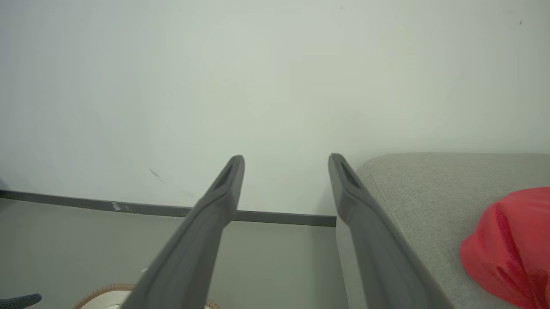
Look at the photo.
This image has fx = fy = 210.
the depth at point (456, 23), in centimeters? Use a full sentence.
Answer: Seen from the camera, point (456, 23) lies at a depth of 36.2 centimeters.
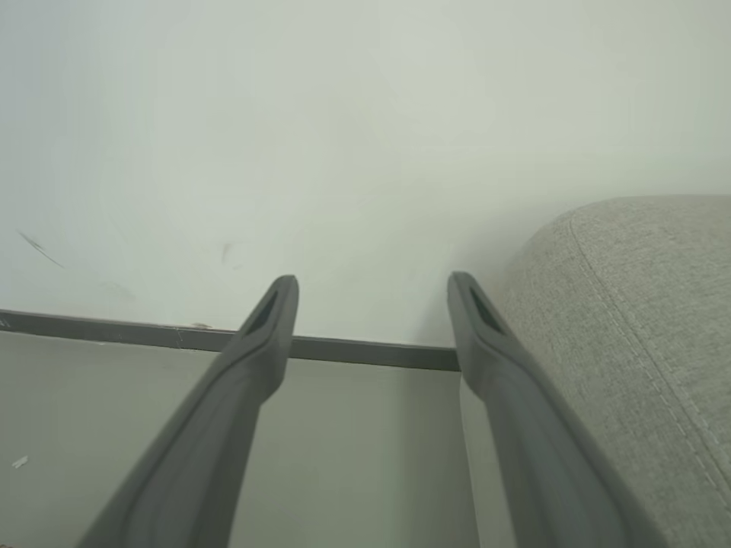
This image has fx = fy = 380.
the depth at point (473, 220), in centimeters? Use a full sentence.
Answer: Seen from the camera, point (473, 220) lies at a depth of 38.8 centimeters.
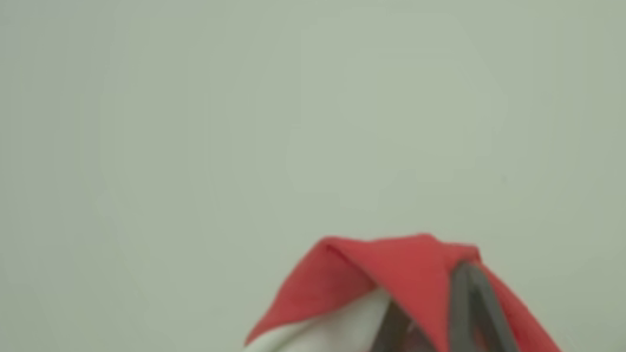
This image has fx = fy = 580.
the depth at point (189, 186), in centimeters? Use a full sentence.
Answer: Seen from the camera, point (189, 186) lies at a depth of 49.6 centimeters.
